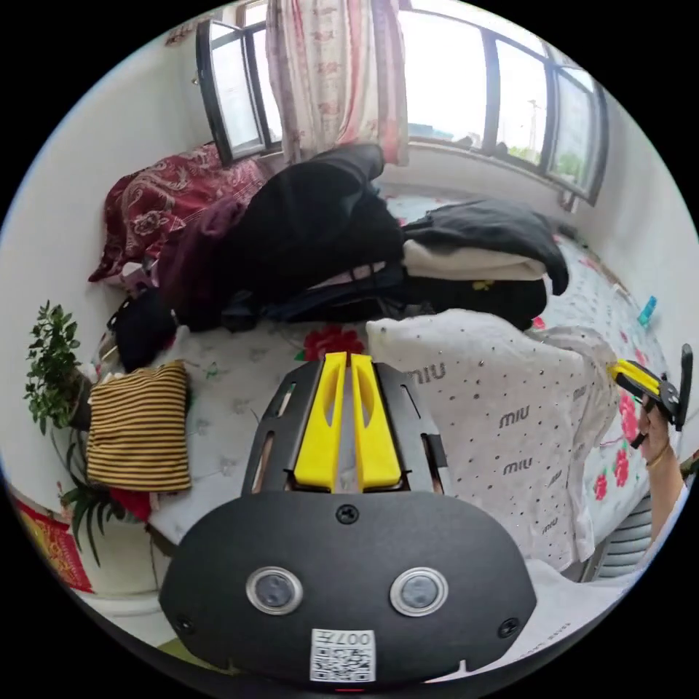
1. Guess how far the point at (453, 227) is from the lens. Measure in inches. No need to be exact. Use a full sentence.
The point at (453, 227) lies at roughly 13 in from the camera.
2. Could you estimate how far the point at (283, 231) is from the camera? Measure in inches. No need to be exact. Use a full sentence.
The distance between the lens and the point at (283, 231) is 14 in.
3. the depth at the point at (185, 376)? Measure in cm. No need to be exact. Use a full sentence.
The distance from the camera to the point at (185, 376) is 43 cm.
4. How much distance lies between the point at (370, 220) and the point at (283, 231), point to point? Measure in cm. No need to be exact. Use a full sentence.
As the crow flies, the point at (370, 220) to the point at (283, 231) is 17 cm.
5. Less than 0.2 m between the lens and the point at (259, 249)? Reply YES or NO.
NO.
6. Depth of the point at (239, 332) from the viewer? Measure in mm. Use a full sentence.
The camera is separated from the point at (239, 332) by 558 mm.
